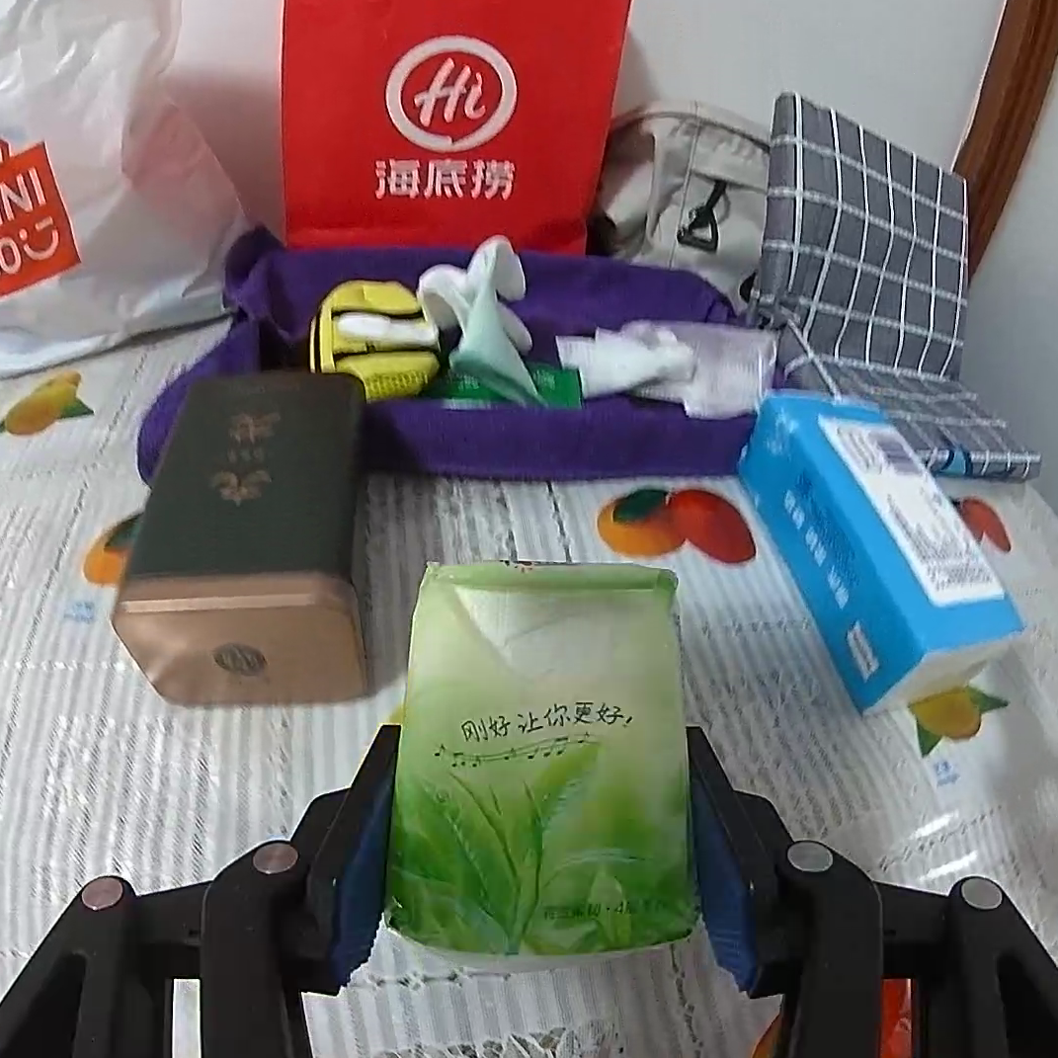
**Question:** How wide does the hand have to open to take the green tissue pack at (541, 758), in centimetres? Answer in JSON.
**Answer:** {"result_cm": 5.1}

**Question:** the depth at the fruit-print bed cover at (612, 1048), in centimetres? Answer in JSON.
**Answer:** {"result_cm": 14.9}

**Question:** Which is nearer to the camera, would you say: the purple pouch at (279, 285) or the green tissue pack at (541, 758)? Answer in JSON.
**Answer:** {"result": "green tissue pack"}

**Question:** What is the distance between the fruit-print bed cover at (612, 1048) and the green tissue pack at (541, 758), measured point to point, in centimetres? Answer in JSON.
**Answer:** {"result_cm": 12.6}

